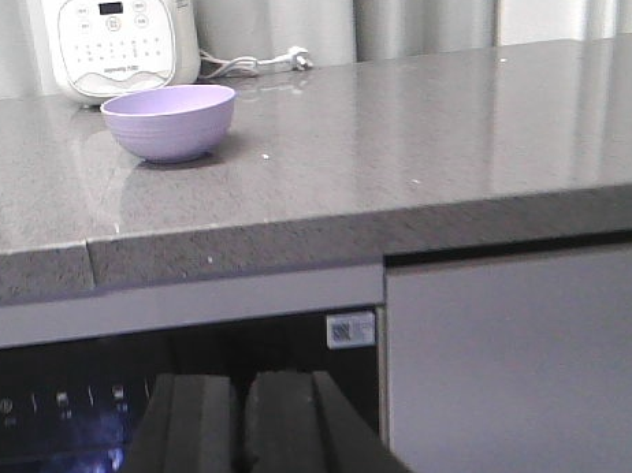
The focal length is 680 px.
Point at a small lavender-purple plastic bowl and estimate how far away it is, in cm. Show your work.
Location: (167, 125)
Edge pixels: (106, 123), (229, 123)
Size in the image = 229 - 106 = 123 px
Actual size: about 11.8 cm
Depth = focal length * actual size / size in the image = 680 * 11.8 / 123 = 65.2 cm
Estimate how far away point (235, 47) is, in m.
1.095
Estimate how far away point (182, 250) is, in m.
0.516
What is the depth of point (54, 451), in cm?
59.9
